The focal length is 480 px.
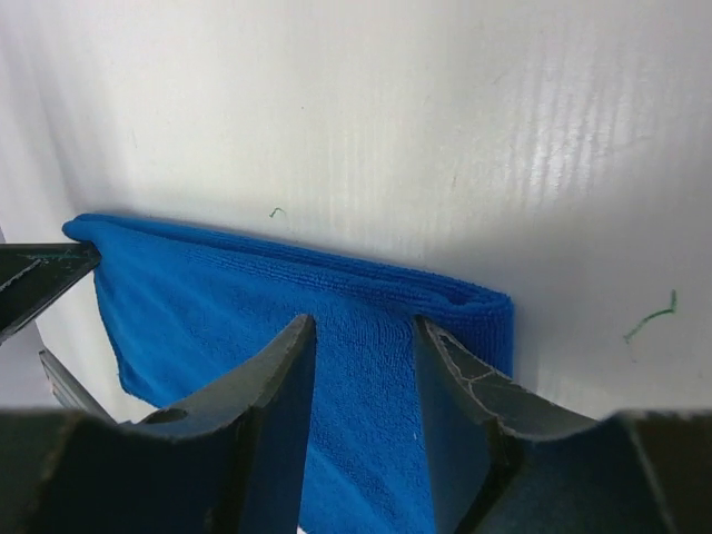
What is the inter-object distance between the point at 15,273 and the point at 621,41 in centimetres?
35.4

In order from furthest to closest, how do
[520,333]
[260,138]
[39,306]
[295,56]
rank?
1. [39,306]
2. [260,138]
3. [295,56]
4. [520,333]

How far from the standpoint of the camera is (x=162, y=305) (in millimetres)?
287

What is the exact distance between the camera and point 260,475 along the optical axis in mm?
72

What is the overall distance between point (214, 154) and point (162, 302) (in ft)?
0.38

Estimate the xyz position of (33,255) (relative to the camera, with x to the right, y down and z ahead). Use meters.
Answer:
(-0.212, -0.008, 0.321)

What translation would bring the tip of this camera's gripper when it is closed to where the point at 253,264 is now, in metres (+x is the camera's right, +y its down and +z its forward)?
(-0.046, -0.018, 0.054)

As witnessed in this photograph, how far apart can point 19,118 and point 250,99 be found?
0.33 metres

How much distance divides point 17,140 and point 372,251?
41.7 cm

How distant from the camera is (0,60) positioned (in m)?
0.38

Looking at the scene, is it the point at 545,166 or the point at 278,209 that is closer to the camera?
the point at 545,166

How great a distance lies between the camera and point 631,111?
9.6 cm

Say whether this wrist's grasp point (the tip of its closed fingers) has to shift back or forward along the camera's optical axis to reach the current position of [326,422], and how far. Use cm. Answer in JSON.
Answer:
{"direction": "forward", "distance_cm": 4.6}

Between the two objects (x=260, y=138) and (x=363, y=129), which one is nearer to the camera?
(x=363, y=129)

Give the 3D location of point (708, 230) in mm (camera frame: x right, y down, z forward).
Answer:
(70, -7, 93)

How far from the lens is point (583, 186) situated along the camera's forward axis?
0.11m

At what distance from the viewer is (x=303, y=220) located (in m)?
0.18

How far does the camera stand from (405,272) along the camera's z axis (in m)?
0.15

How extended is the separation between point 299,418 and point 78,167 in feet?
1.01

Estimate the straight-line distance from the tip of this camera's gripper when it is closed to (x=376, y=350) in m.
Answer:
0.02

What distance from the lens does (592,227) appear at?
10.9cm

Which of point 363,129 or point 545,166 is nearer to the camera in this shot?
point 545,166

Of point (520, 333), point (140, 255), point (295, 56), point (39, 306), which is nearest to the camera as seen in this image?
point (520, 333)

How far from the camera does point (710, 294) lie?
96mm

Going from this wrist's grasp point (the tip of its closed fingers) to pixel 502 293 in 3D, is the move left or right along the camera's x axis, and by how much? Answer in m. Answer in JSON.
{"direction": "right", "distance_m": 0.038}

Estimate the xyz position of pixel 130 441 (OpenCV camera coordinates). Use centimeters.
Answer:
(-1.9, 1.5, 4.1)
